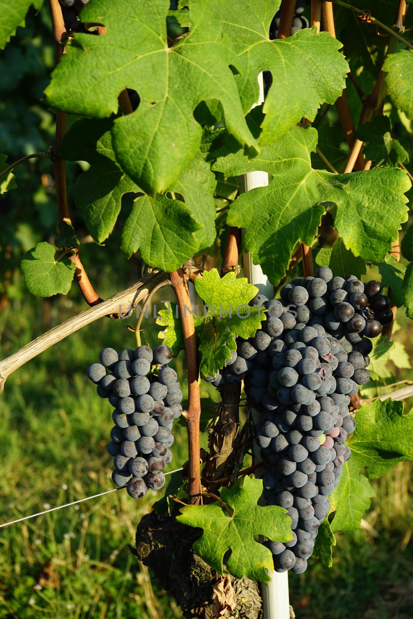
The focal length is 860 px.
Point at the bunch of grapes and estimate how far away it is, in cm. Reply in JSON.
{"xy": [307, 393], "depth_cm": 69.3}
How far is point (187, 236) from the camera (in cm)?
64.9
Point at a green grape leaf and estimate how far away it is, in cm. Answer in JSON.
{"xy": [148, 213], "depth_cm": 65.9}
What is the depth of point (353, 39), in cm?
89.7
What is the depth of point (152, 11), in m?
0.593
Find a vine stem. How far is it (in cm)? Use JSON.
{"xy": [192, 385], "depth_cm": 72.3}
